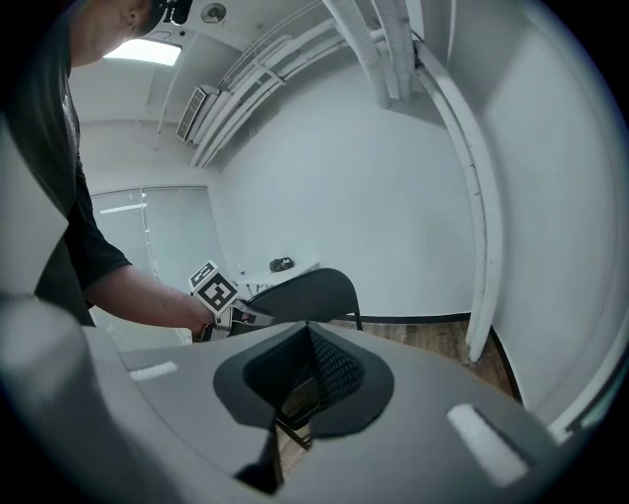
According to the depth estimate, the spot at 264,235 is 2.04 metres from the camera.
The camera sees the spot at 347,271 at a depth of 1.52 metres.
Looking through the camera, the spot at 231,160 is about 2.13 metres away.
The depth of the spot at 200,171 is 2.09 metres.
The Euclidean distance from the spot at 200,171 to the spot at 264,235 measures 1.77 metres.
